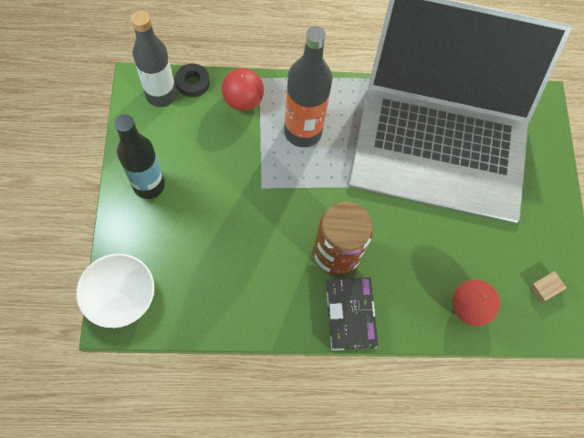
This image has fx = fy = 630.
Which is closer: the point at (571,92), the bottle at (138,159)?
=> the bottle at (138,159)
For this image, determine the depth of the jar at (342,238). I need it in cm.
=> 101.6cm
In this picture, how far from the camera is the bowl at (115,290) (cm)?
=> 111.5cm
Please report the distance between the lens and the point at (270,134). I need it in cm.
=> 124.3cm
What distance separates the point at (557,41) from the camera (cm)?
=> 115.8cm
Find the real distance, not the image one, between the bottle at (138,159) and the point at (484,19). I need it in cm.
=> 66.8cm
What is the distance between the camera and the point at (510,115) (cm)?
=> 126.4cm
